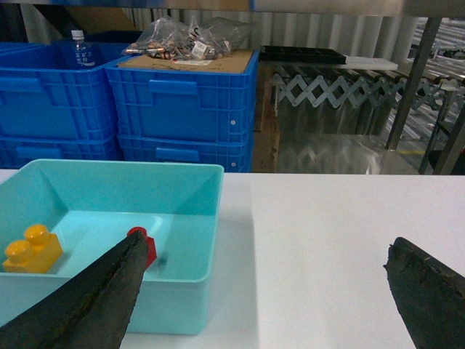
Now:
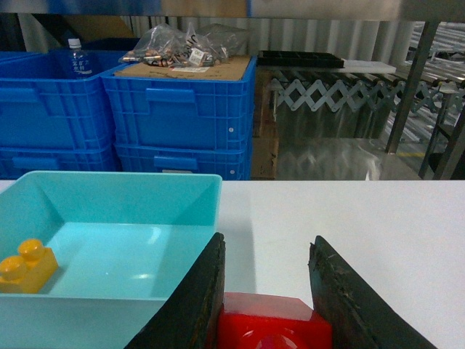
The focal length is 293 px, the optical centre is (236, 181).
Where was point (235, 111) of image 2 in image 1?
[237, 104]
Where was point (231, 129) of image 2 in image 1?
[233, 122]
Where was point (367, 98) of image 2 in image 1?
[368, 95]
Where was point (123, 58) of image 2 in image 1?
[126, 50]
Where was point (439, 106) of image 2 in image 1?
[440, 103]
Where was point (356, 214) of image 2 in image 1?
[355, 206]
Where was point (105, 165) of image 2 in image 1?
[108, 156]
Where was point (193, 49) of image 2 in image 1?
[196, 42]
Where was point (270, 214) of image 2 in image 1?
[271, 205]
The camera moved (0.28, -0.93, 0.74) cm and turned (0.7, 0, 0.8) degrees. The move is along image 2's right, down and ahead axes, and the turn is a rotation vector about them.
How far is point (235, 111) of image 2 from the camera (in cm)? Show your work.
Same point in image 1: (237, 104)
Lens distortion: small
With the camera's turn undone = (237, 104) rotated by (-0.7, 0, -0.8) degrees = (236, 108)
Disparity in y = 108 − 111 = -3 px, too small to triangulate
Depth by eye ≈ 63.6 cm
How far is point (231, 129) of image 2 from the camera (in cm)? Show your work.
Same point in image 1: (233, 122)
Lens distortion: small
With the camera's turn undone = (233, 122) rotated by (-0.7, 0, -0.8) degrees = (232, 126)
Disparity in y = 126 − 129 = -3 px, too small to triangulate
Depth by eye ≈ 65.6 cm
